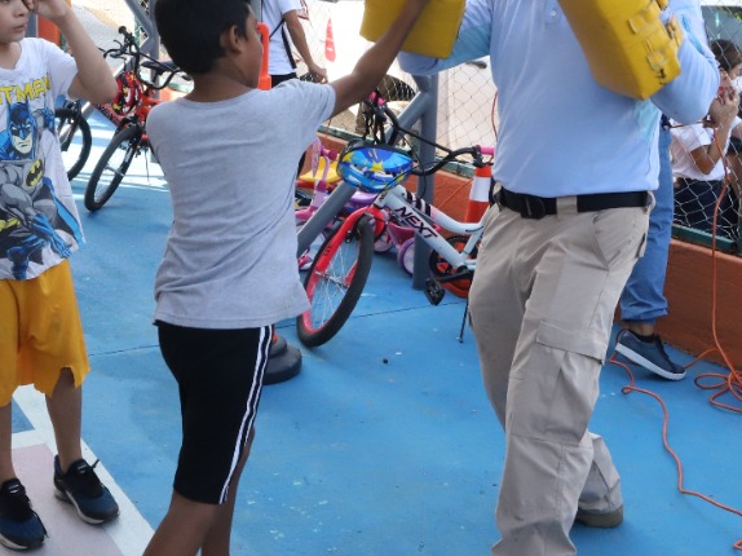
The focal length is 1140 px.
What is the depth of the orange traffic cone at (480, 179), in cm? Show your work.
Edges: (487, 147), (474, 222)
Real size: about 34.6 cm
Apparent size = sqrt((487 - 474)^2 + (222 - 147)^2) = 76 px
Distance = focal length * real size / apparent size = 1140 * 34.6 / 76 = 519.0 cm
